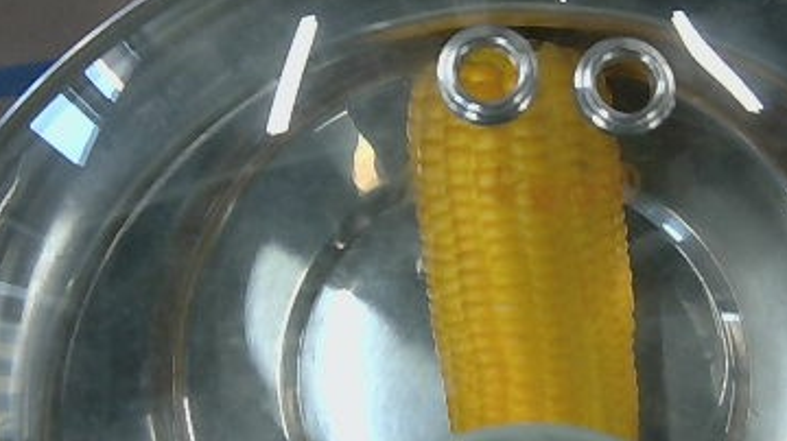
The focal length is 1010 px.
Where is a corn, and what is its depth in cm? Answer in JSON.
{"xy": [519, 201], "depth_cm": 22.9}
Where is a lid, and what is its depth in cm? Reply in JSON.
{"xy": [158, 354], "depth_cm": 25.0}
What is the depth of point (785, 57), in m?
0.20
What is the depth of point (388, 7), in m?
0.20
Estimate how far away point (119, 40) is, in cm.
18.4
